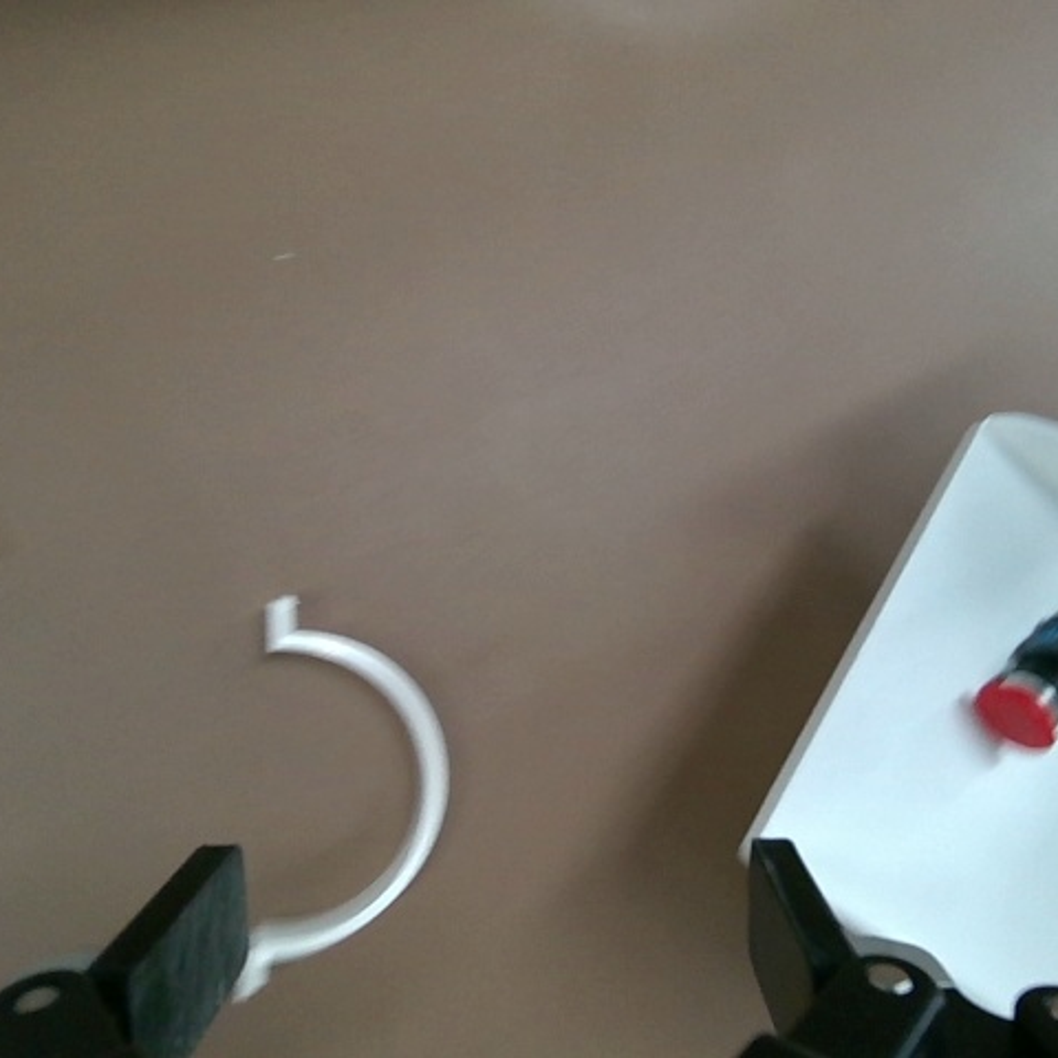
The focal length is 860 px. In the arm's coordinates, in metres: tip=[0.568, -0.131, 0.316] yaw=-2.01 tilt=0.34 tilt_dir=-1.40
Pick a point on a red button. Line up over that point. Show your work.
Red button: at (1012, 710)
Going straight down, the gripper lands at: (379, 711)
Gap right in the picture ≈ 0.310 m
Gap up in the picture ≈ -0.004 m
Picture right, in the arm's axes = (cos(yaw), sin(yaw)) = (cos(-2.01), sin(-2.01)) = (-0.425, -0.905)
Picture up, in the arm's axes = (-sin(yaw), cos(yaw)) = (0.905, -0.425)
Move = gap right × picture right + gap up × picture up = 0.310 × (-0.425, -0.905) + (-0.004) × (0.905, -0.425) = (-0.135, -0.279) m
Goal = tip + move = (0.568, -0.131) + (-0.135, -0.279) = (0.433, -0.410) m
Length of the move = √((-0.135)² + (-0.279)²) = 0.310 m
Already lined up (within 0.02 m)? 0.310 ≥ 0.02, so no
